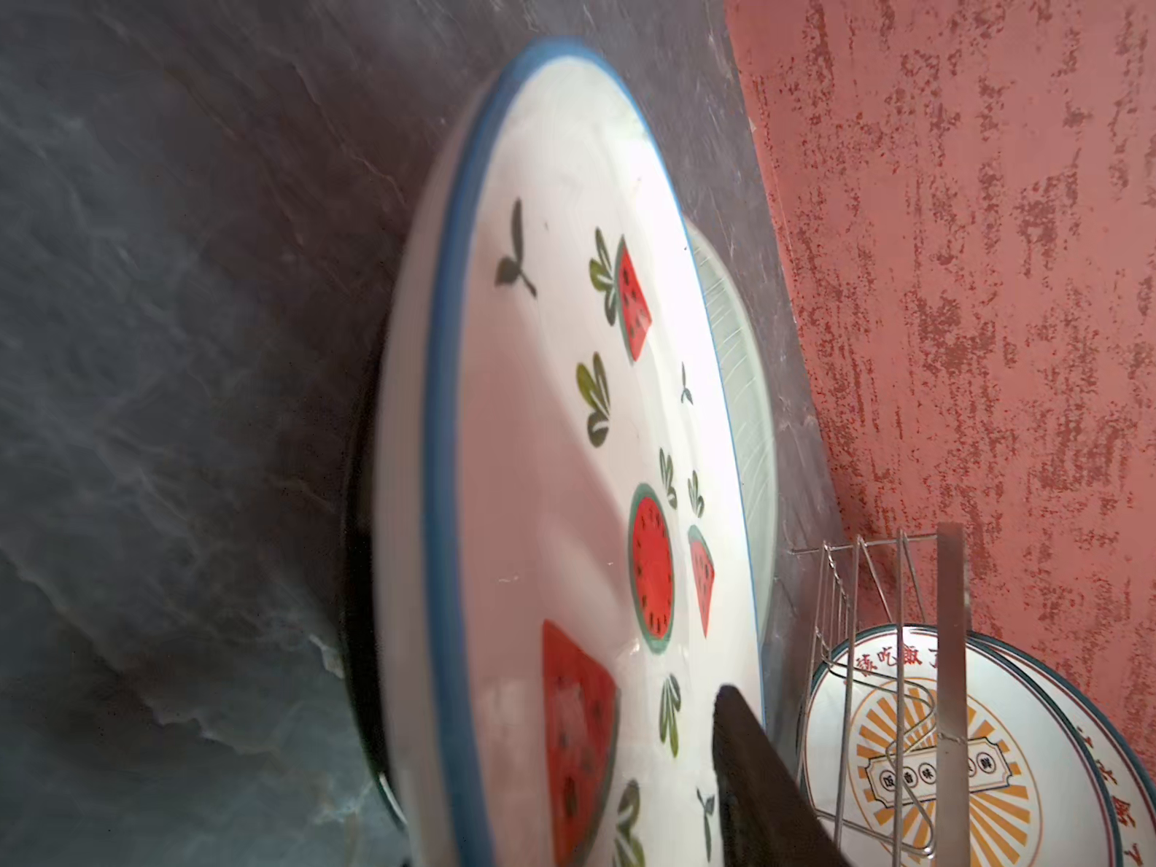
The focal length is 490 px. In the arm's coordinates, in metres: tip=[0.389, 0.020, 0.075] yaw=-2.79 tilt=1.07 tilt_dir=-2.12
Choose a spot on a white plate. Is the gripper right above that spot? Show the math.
White plate: at (1041, 806)
Spot straight below the gripper: (421, 658)
Gap right in the picture ≈ 0.336 m
Gap up in the picture ≈ -0.143 m
Picture right, in the arm's axes = (cos(yaw), sin(yaw)) = (cos(-2.79), sin(-2.79)) = (-0.939, -0.344)
Picture up, in the arm's axes = (-sin(yaw), cos(yaw)) = (0.344, -0.939)
Move = gap right * picture right + gap up * picture up = 0.336 * (-0.939, -0.344) + (-0.143) * (0.344, -0.939) = (-0.365, 0.019) m
Target = tip + move = (0.389, 0.020) + (-0.365, 0.019) = (0.024, 0.039) m
Distance to move = sqrt((-0.365)^2 + 0.019^2) = 0.365 m
Lined up (within 0.02 m)? 0.365 >= 0.02, so no
